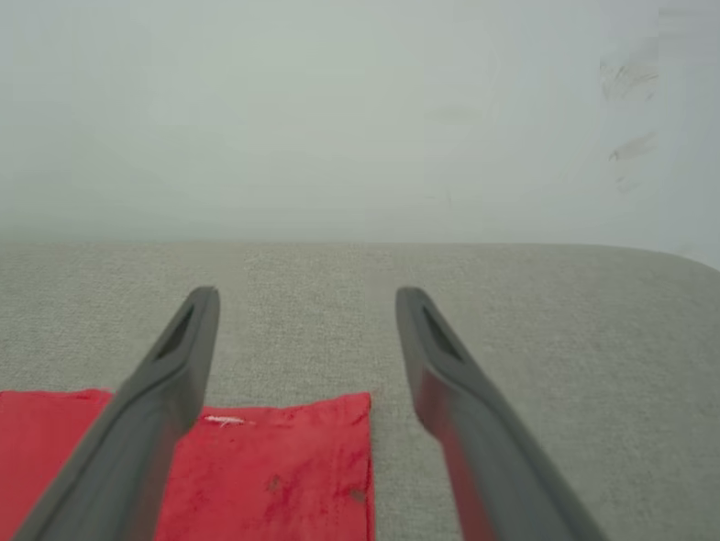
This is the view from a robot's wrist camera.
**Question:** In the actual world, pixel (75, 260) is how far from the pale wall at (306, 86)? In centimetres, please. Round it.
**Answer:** 31 cm

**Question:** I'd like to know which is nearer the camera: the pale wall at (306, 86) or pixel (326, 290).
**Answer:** pixel (326, 290)

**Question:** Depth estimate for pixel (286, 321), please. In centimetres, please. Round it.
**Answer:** 31 cm

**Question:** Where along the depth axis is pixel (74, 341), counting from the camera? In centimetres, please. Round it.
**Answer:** 28 cm

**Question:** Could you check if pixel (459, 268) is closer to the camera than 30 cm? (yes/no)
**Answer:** no

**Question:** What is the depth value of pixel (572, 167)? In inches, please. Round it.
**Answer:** 22 in

